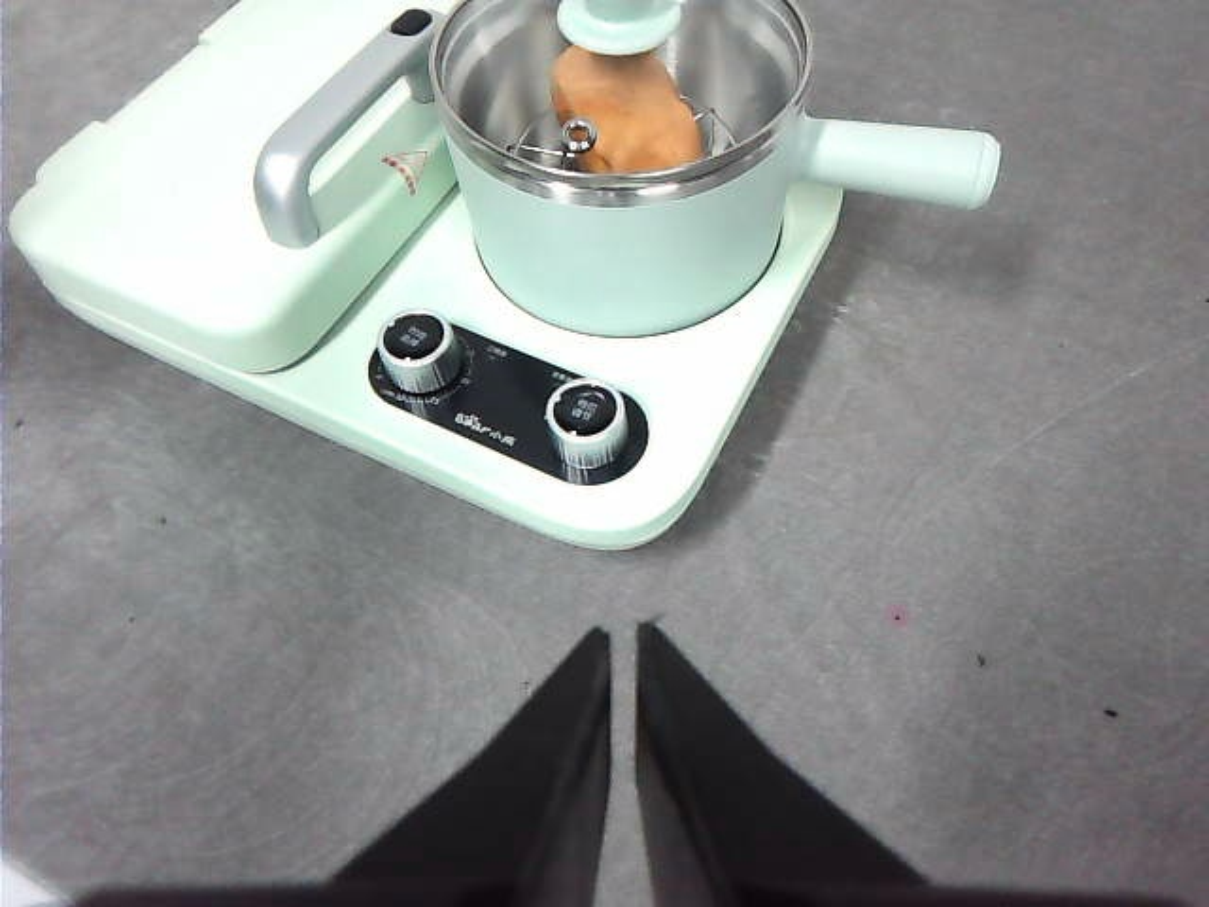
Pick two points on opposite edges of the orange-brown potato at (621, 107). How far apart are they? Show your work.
Real size ≈ 5.6 cm
Endpoints: (557, 115), (683, 101)
Size in pixels = √((683 − 557)² + (115 − 101)²) = 127 px
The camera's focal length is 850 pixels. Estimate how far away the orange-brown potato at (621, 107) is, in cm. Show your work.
Depth = focal length × real size / size in pixels = 850 × 5.6 / 127 = 37.5 cm
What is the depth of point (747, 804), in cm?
7.7
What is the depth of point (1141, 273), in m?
0.47
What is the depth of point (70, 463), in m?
0.44
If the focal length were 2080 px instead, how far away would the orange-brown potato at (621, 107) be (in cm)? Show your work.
Depth = focal length × real size / size in pixels = 2080 × 5.6 / 127 = 91.7 cm
